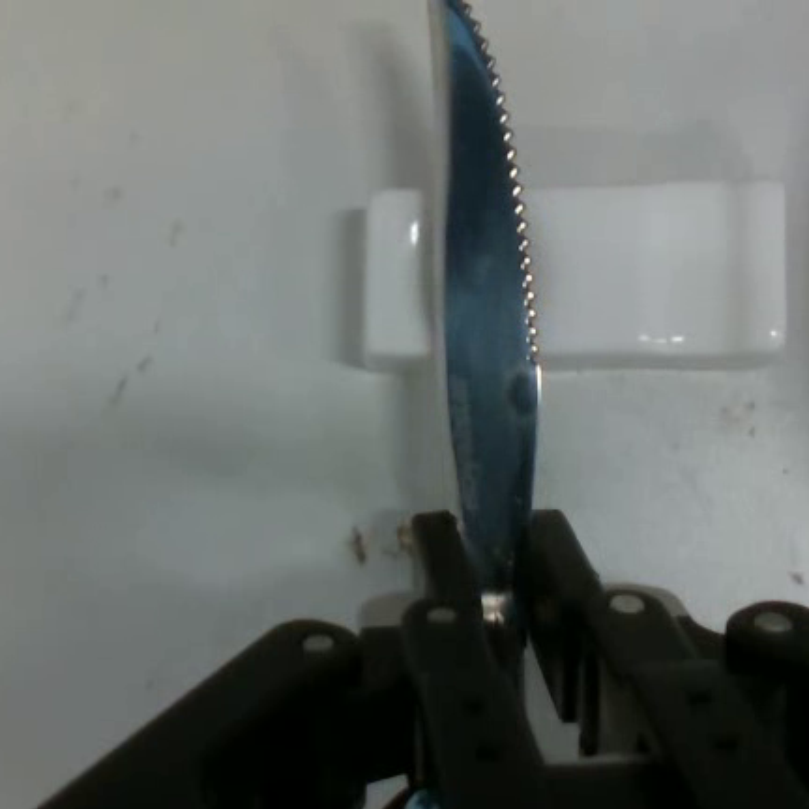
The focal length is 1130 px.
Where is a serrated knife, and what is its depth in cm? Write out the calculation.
Location: (484, 375)
Opposite edges: (442, 296), (530, 291)
Span in the image = √((530 − 442)² + (296 − 291)²) = 88 px
Actual span ≈ 1.4 cm
Distance from the camera = focal length × actual span ÷ span in the image = 1130 × 1.4 ÷ 88 = 18.0 cm
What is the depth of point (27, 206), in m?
0.23
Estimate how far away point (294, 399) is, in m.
0.22
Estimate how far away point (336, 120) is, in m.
0.22
